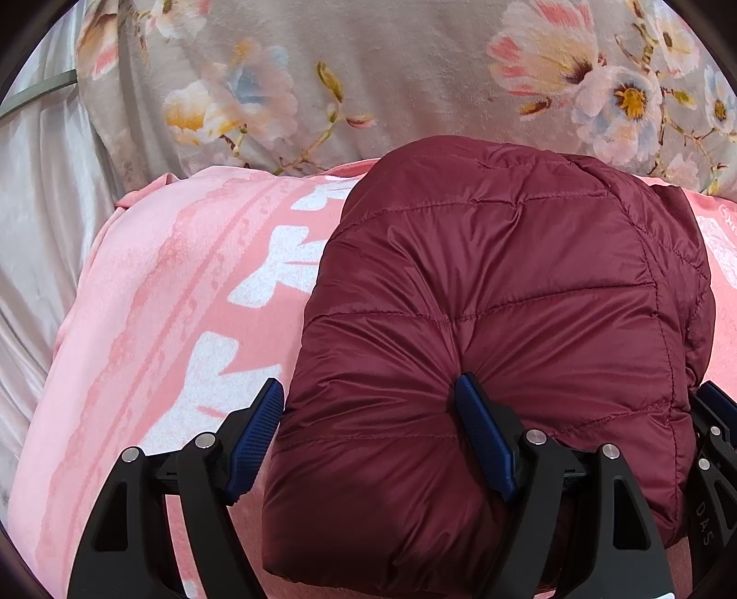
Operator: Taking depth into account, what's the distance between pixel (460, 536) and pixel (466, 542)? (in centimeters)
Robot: 0.3 centimeters
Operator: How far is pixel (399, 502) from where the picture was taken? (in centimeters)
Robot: 7.6 centimeters
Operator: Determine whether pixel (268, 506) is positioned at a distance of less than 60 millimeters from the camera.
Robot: nope
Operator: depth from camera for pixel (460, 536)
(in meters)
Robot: 0.064 meters
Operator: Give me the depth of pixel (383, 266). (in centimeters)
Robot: 12.9 centimeters
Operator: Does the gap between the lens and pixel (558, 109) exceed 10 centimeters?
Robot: yep
